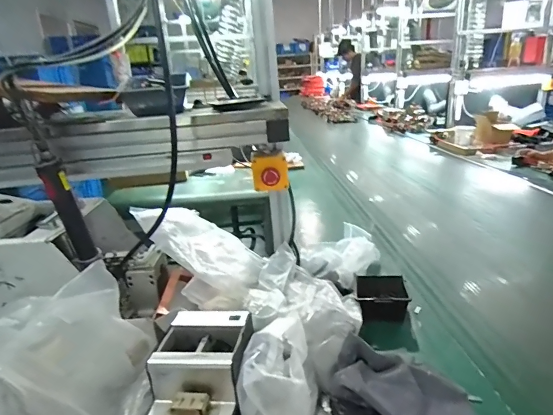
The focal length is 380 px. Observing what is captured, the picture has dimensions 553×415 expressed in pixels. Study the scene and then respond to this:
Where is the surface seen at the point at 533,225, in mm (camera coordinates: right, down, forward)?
(1258, 86, 1800)

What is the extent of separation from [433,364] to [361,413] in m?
0.181

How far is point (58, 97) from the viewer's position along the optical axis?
630 mm

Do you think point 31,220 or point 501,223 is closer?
point 31,220

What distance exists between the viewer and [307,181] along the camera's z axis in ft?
7.190

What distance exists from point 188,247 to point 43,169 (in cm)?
28.6

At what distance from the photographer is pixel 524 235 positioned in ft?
5.962

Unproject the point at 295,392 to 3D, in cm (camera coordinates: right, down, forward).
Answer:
(2.6, 25.1, 51.9)

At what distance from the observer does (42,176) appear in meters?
0.604

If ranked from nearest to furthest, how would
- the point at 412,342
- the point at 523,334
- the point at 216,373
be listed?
the point at 216,373
the point at 412,342
the point at 523,334

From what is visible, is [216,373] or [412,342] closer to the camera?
[216,373]

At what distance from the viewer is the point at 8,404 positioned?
0.571 metres

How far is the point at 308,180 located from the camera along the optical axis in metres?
2.194

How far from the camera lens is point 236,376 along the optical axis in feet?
1.779

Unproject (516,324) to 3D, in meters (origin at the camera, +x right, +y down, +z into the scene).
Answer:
(1.200, 0.583, 1.845)

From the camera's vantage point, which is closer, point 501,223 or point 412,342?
point 412,342

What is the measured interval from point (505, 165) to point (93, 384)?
6.977 feet

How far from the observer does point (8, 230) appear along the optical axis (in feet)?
2.441

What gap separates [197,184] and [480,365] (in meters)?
1.736

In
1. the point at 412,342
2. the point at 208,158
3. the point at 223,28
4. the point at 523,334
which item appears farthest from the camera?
the point at 223,28

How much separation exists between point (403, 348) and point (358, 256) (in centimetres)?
27.7

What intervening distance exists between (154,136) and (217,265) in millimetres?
270

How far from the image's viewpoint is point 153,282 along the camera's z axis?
74.8 centimetres
